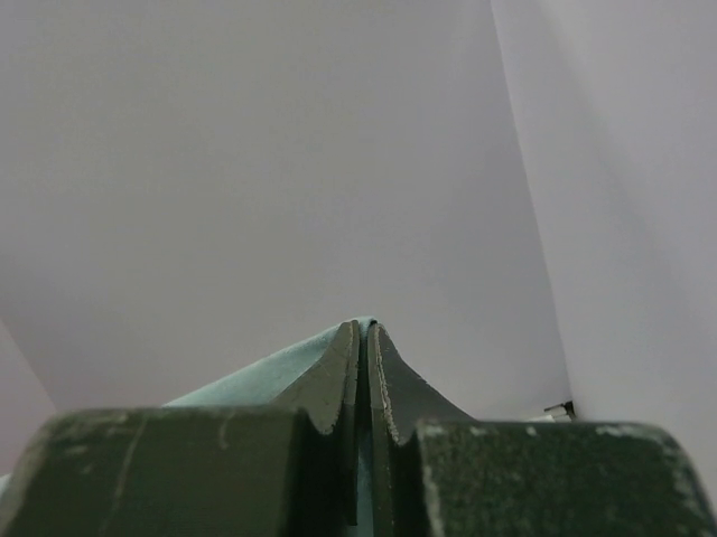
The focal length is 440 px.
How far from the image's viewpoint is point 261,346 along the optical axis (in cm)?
98.3

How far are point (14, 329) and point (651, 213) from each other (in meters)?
1.236

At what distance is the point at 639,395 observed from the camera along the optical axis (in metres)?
0.618

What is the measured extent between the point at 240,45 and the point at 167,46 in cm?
13.4

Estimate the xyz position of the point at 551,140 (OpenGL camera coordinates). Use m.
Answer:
(0.277, 0.203, -0.658)

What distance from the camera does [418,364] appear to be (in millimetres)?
985

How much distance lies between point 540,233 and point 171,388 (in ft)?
2.919

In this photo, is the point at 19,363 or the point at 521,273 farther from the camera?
the point at 19,363

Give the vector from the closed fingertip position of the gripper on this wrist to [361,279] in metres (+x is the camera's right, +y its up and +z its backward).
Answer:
(-0.011, 0.010, -0.774)

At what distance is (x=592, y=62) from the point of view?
460 mm

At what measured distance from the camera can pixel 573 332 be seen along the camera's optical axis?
2.791 feet

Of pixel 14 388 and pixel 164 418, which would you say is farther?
pixel 14 388

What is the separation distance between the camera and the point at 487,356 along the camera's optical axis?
38.38 inches

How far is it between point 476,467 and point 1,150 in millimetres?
1134

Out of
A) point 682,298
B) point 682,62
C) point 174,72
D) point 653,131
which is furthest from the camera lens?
point 174,72

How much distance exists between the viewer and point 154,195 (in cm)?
88.0

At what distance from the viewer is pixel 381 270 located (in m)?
0.917

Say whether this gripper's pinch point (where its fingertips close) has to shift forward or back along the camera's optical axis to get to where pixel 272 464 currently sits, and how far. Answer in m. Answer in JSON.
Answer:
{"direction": "back", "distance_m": 0.117}

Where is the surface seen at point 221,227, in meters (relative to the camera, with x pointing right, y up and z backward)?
(-0.298, 0.097, -0.897)

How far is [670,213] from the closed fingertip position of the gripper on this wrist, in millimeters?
394

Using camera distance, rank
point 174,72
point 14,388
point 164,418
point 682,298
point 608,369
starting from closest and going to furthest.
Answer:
point 164,418 → point 682,298 → point 608,369 → point 174,72 → point 14,388

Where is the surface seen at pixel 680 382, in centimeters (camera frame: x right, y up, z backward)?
(35.4, -12.1, -49.2)

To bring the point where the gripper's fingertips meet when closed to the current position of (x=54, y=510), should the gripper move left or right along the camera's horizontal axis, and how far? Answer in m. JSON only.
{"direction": "left", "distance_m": 0.020}

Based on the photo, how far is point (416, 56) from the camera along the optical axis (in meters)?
0.783

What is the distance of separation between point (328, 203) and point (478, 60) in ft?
1.238

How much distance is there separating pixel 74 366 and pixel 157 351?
21.0 centimetres

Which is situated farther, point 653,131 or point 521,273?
point 521,273
